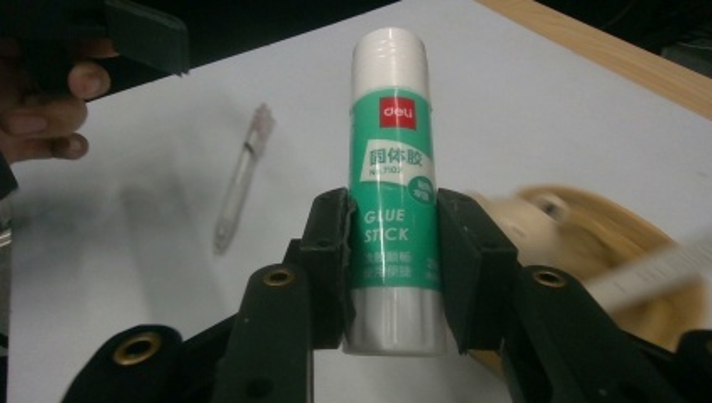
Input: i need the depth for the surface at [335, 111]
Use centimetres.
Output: 32.2 cm
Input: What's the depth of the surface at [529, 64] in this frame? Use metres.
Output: 0.352 m
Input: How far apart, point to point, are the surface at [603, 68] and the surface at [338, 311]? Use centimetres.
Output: 39.1 cm
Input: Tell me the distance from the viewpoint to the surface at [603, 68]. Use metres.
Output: 0.343 m
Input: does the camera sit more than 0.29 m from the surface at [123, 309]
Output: No
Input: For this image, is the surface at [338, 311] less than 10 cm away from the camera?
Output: Yes
